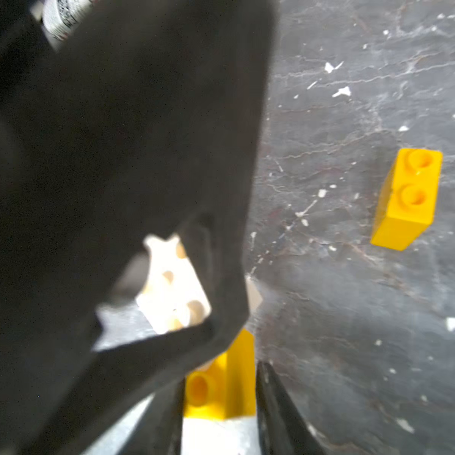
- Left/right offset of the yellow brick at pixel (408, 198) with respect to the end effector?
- right by 7.4 cm
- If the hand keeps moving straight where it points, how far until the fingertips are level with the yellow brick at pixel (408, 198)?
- approximately 3.6 cm
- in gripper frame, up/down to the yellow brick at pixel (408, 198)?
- up by 5.2 cm
